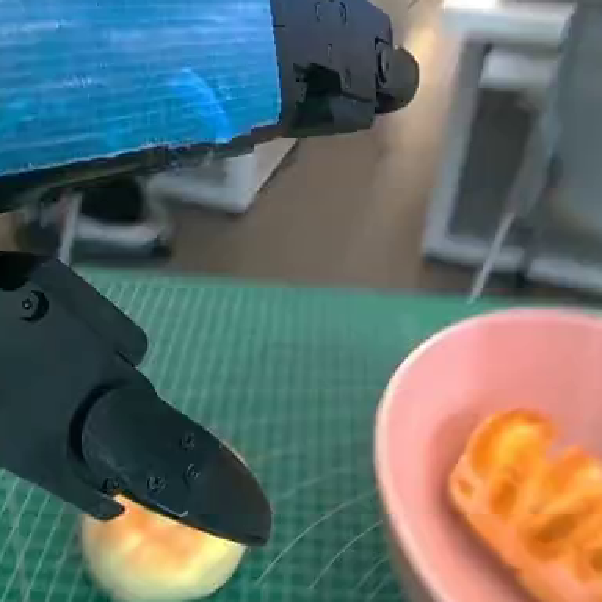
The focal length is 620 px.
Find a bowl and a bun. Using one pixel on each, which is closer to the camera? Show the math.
Bowl: pixel (565, 381), depth: about 32.3 cm
Bun: pixel (159, 558), depth: about 26.1 cm
Comparison: 26.1 < 32.3
Answer: bun
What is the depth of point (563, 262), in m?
1.559
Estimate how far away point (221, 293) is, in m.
0.478
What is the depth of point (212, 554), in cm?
26.7
